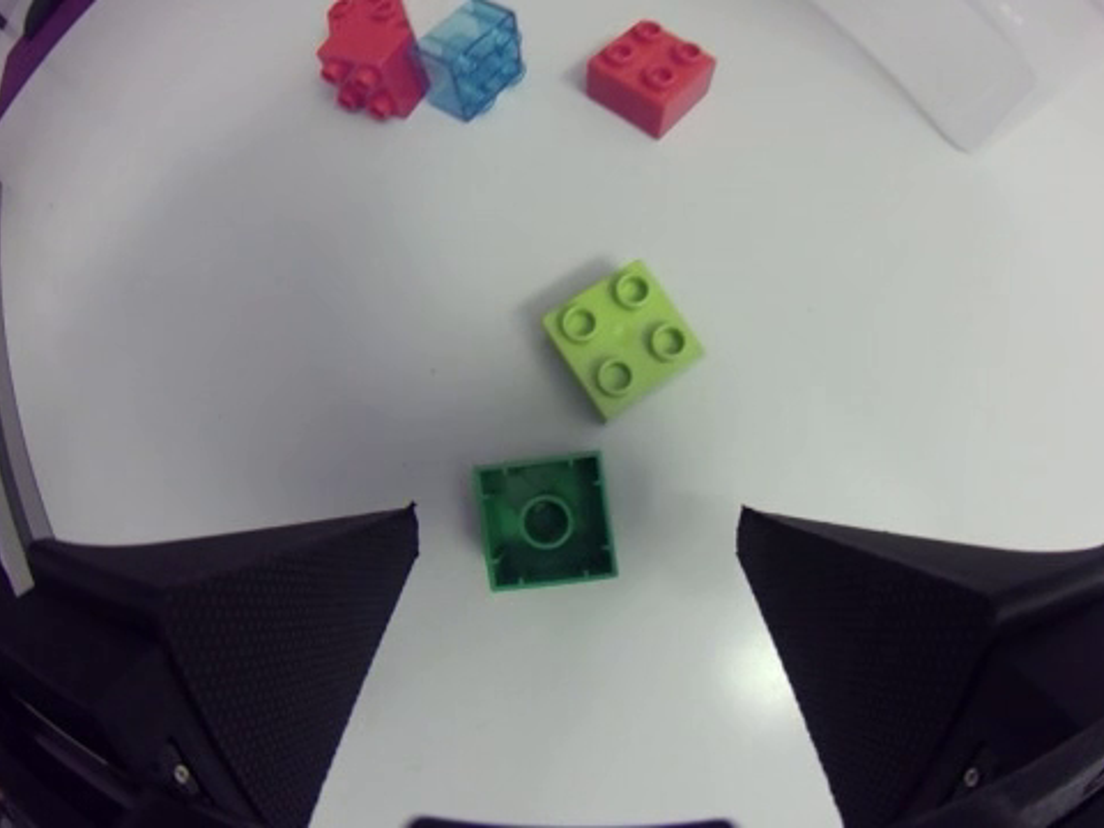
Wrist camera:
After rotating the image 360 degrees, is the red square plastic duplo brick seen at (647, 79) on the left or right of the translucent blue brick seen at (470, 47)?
right

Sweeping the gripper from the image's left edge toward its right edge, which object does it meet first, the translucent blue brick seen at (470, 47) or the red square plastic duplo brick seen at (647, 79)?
the translucent blue brick

